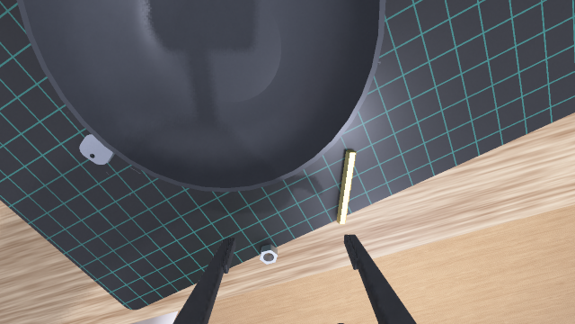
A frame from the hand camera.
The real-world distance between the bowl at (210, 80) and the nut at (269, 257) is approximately 17.3 centimeters.
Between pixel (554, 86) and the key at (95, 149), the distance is 37.5 centimeters.
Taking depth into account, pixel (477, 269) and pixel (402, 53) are 152.0 centimeters apart.
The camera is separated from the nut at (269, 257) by 22.2 centimeters.
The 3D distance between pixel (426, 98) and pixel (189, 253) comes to 26.0 centimeters.
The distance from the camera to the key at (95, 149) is 17.7 centimeters.
